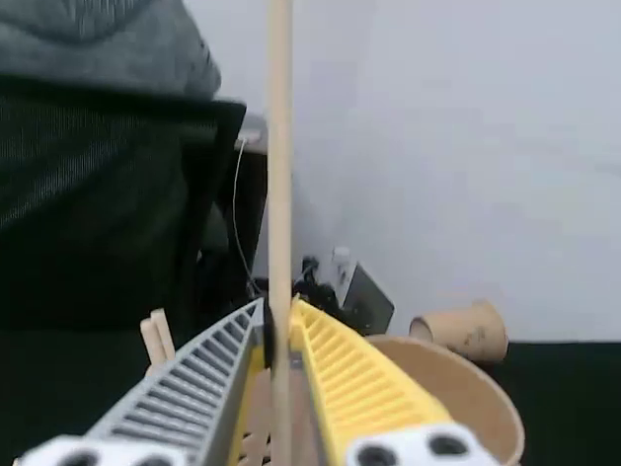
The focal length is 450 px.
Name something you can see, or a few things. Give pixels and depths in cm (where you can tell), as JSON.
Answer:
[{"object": "chopstick", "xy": [278, 145]}, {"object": "dark chair", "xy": [104, 194], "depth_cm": 60.7}]

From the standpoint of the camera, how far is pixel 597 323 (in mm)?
814

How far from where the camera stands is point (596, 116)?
80.2 centimetres

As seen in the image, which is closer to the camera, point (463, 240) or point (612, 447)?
point (612, 447)

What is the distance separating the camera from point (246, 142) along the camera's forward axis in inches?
61.98

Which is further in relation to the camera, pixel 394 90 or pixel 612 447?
pixel 394 90

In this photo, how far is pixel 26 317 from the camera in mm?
647

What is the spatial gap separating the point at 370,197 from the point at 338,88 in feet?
1.433

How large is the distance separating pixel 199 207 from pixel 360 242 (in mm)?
930

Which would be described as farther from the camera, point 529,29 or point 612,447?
point 529,29

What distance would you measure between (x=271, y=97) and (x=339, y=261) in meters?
1.617

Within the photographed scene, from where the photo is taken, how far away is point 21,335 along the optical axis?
16.24 inches

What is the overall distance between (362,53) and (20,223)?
124.4 cm

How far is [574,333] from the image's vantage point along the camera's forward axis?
854mm

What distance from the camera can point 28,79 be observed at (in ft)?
1.634

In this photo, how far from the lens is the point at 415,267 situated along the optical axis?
50.32 inches

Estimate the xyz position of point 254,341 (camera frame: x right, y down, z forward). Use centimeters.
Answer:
(-1.4, 2.8, 11.5)

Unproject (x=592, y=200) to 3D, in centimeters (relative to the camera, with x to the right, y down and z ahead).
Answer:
(50.1, -5.7, 81.2)
